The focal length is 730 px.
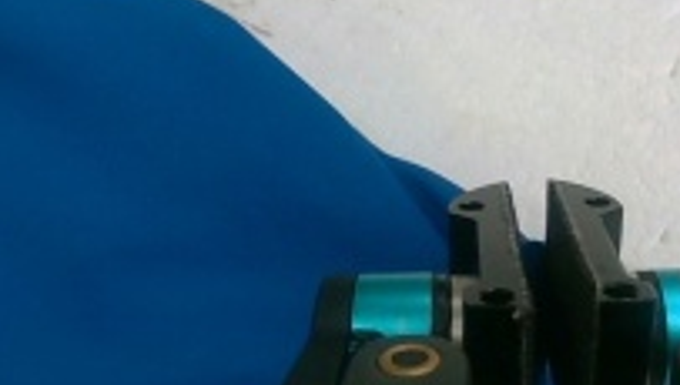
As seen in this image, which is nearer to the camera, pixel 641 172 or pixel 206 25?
pixel 641 172

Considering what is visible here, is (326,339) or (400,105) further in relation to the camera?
(400,105)

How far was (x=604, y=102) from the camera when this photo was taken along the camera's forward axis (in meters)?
0.14

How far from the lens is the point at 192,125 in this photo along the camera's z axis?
0.16 m

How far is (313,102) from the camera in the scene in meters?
0.15

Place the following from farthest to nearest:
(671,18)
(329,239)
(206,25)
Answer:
(206,25)
(671,18)
(329,239)

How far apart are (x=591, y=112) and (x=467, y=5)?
0.140 feet

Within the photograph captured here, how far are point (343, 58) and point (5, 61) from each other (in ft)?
0.26

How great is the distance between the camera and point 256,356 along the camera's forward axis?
123 millimetres

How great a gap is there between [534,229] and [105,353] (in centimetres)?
7.8

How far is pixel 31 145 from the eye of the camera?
171 millimetres

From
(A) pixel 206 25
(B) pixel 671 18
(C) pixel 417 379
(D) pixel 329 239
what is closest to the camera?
(C) pixel 417 379

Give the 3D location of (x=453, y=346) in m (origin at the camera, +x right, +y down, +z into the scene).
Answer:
(0.012, 0.016, 0.073)

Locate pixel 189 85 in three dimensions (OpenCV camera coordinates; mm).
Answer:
(-31, -22, 164)

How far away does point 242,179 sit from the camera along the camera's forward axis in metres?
0.15

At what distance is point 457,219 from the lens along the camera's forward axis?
0.10 metres

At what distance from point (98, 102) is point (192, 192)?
0.123 ft

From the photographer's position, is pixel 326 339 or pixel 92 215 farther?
pixel 92 215

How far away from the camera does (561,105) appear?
146 mm

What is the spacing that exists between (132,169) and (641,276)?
11.0 cm

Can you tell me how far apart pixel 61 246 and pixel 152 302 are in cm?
2.5

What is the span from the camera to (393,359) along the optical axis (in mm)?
73

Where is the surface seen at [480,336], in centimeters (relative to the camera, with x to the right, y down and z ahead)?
(1.6, 1.6, 8.1)
